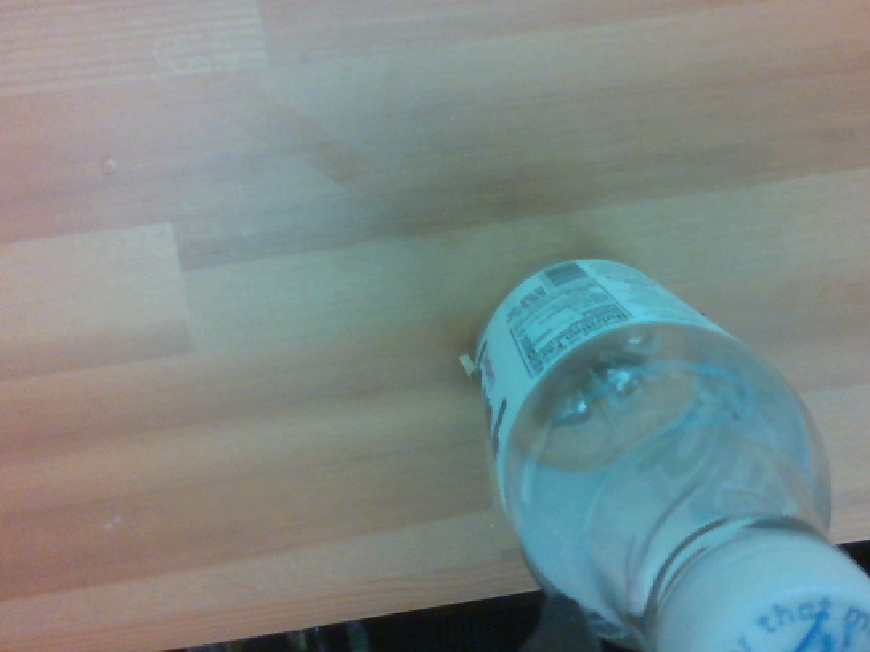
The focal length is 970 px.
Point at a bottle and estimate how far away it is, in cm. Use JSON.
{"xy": [652, 445], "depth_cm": 17.3}
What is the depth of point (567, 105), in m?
0.305
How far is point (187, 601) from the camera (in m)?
0.314
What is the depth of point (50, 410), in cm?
30.3
